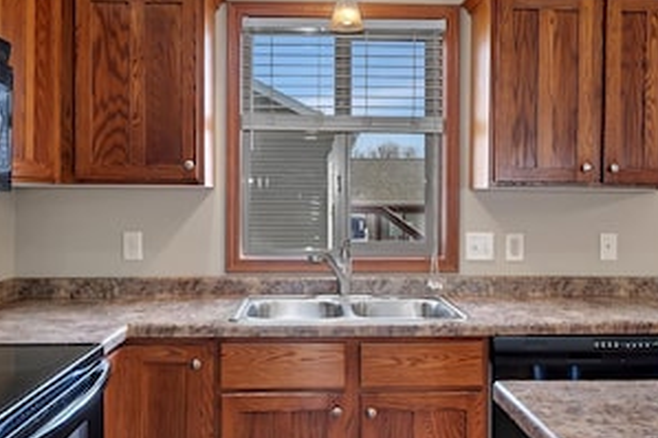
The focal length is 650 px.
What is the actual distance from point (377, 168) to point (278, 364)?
1.09 metres

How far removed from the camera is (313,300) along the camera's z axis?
8.85 ft

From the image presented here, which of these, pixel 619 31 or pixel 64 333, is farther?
pixel 619 31

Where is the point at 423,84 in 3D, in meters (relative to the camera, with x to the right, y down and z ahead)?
(0.42, -0.60, 2.86)

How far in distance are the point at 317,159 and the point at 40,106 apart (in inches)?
45.1

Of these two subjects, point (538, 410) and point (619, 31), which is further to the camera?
point (619, 31)

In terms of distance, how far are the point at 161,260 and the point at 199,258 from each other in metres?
0.16

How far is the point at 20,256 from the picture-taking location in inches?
109

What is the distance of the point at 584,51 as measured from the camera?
2456 millimetres

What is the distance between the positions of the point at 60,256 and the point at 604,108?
2.30 metres

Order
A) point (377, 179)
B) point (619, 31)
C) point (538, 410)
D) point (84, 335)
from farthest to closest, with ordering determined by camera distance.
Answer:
point (377, 179) → point (619, 31) → point (84, 335) → point (538, 410)

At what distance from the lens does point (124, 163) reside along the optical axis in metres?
2.43

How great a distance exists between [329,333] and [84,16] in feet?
4.83

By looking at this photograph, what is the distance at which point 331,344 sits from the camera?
216 cm

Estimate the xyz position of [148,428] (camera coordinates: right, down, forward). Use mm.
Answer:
(-596, 692, 2157)

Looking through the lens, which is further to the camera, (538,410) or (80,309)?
(80,309)

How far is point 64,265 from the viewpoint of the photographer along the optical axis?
277cm

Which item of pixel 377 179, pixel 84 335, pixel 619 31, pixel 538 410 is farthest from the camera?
pixel 377 179

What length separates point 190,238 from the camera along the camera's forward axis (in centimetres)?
280

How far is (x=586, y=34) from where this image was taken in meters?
2.45

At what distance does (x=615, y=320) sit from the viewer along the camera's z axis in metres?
2.22

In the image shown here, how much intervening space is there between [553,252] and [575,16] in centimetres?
100

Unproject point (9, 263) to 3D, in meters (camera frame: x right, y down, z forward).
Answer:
(-1.34, 0.18, 2.73)
